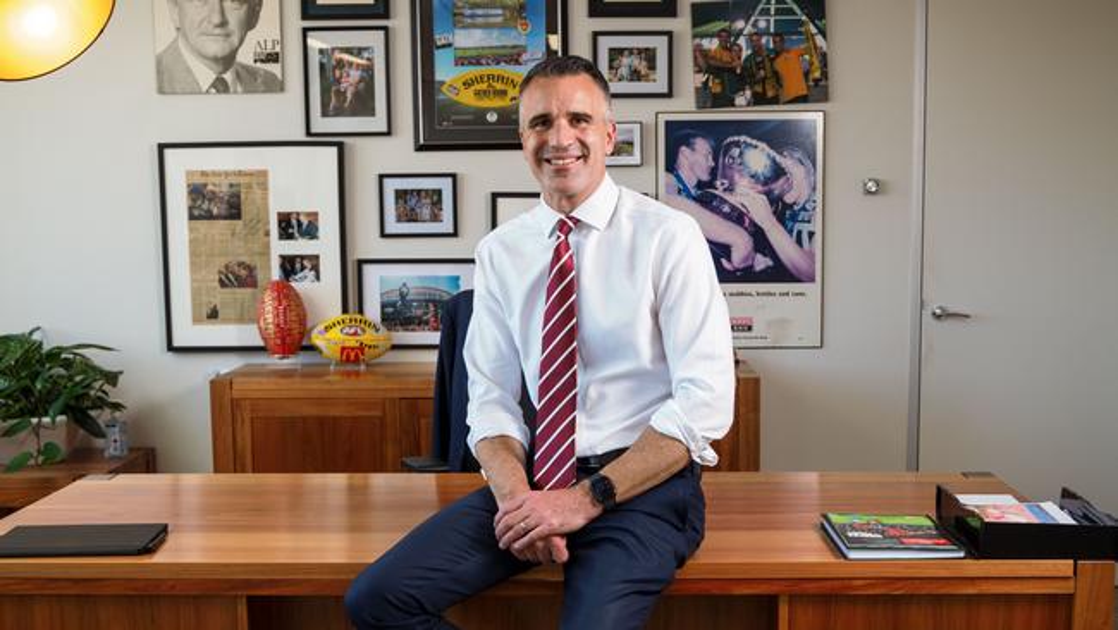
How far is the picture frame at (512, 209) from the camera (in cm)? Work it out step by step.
Endpoints: (489, 200), (540, 200)
Physical size ≈ 19.5 cm
Size in pixels = 540 - 489 = 51 px
Focal length ≈ 1040 px
Distance = focal length · physical size / size in pixels = 1040 · 19.5 / 51 = 397.6 cm
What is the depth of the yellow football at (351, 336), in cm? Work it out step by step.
Endpoints: (310, 337), (391, 340)
Physical size ≈ 30.5 cm
Size in pixels = √((391 - 310)² + (340 - 337)²) = 81 px
Distance = focal length · physical size / size in pixels = 1040 · 30.5 / 81 = 391.6 cm
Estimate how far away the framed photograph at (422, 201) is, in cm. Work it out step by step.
Endpoints: (379, 205), (457, 205)
Physical size ≈ 30.6 cm
Size in pixels = 457 - 379 = 78 px
Distance = focal length · physical size / size in pixels = 1040 · 30.6 / 78 = 408.0 cm
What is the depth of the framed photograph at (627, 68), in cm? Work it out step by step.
Endpoints: (592, 60), (672, 60)
Physical size ≈ 30.7 cm
Size in pixels = 672 - 592 = 80 px
Distance = focal length · physical size / size in pixels = 1040 · 30.7 / 80 = 399.1 cm
